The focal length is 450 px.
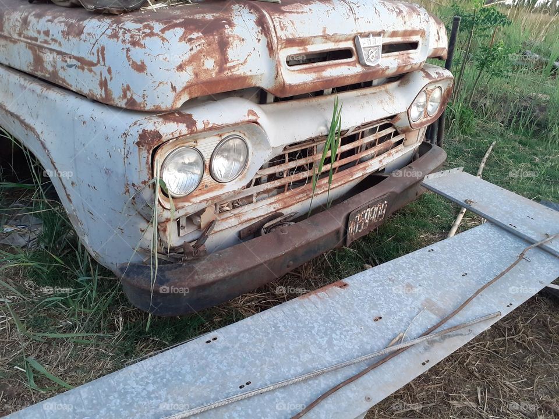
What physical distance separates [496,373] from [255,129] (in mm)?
1708

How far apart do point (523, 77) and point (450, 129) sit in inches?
74.9

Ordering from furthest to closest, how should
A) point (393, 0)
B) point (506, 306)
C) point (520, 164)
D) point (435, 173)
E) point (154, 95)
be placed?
point (520, 164)
point (435, 173)
point (393, 0)
point (506, 306)
point (154, 95)

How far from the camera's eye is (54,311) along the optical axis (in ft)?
7.64

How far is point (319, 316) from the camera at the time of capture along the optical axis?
1.87 metres

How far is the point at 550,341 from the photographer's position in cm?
250

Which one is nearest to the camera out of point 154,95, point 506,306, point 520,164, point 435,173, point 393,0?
point 154,95

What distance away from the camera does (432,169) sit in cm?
276

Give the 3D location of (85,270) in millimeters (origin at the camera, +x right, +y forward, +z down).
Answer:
(-1039, 2439, 330)

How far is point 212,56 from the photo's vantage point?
63.4 inches

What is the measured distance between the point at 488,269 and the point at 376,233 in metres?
0.98

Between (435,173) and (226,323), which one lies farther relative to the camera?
(435,173)

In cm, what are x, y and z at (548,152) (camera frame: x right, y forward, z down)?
(292, 493, -62)

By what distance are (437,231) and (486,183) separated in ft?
1.61

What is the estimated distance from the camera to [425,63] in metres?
2.58

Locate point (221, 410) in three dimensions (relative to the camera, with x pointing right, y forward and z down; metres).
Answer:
(-0.19, 1.49, 0.66)

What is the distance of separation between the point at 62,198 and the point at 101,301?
2.06ft

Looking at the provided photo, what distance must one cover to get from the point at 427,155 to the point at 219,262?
1649 mm

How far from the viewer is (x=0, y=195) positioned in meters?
3.09

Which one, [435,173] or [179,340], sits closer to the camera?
[179,340]

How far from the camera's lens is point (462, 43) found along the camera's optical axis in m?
6.04

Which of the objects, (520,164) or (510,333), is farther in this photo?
(520,164)

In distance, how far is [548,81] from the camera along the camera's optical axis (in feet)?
20.2
